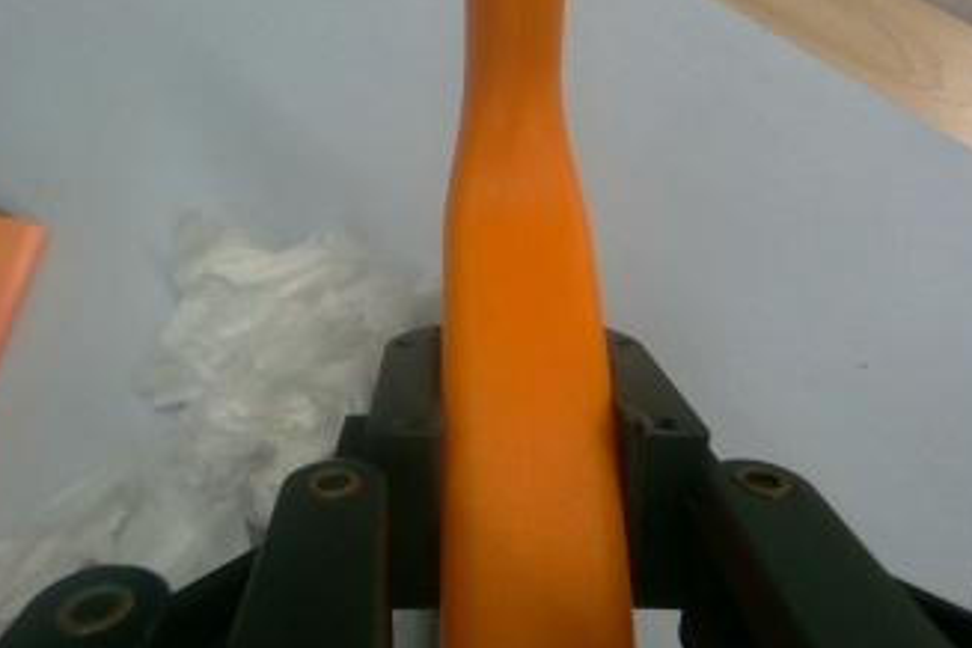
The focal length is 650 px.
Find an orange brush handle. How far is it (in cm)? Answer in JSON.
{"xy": [536, 584], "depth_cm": 7.3}
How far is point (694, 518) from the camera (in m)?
0.076
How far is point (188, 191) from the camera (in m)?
0.185
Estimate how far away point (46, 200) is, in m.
0.181
